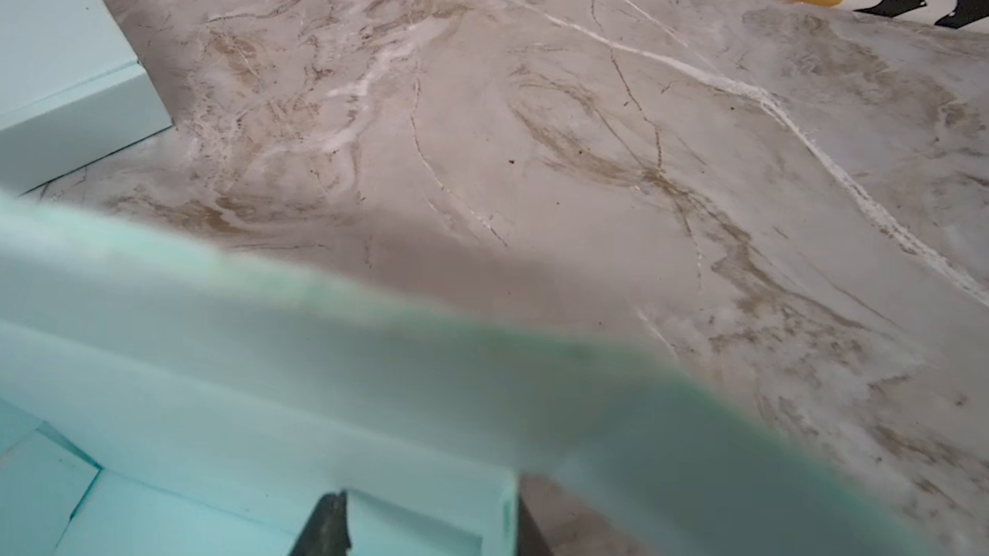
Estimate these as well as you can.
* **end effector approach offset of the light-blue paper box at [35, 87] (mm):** 212
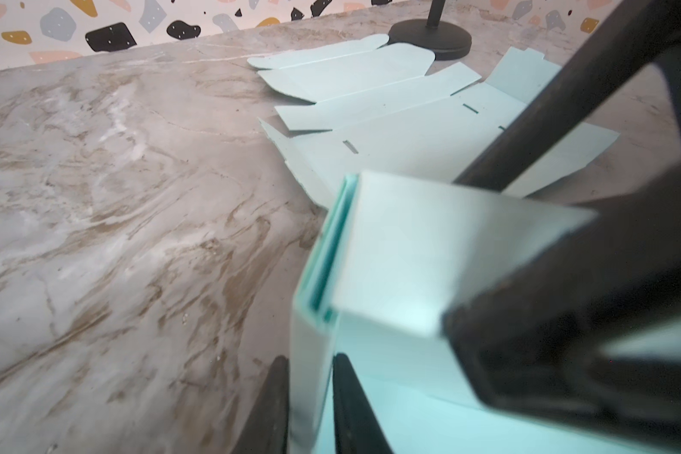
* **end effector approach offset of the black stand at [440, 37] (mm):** 383
